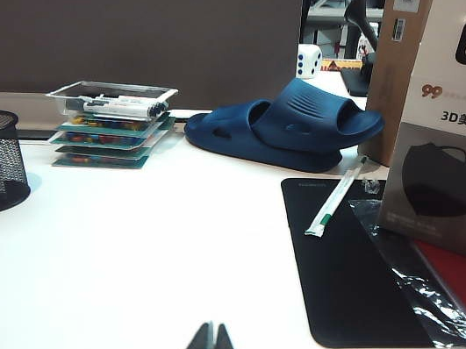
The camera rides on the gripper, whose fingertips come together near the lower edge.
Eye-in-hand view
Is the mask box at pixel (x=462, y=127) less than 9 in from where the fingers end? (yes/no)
No.
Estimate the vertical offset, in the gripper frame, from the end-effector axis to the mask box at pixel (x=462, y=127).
Down 2.7 in.
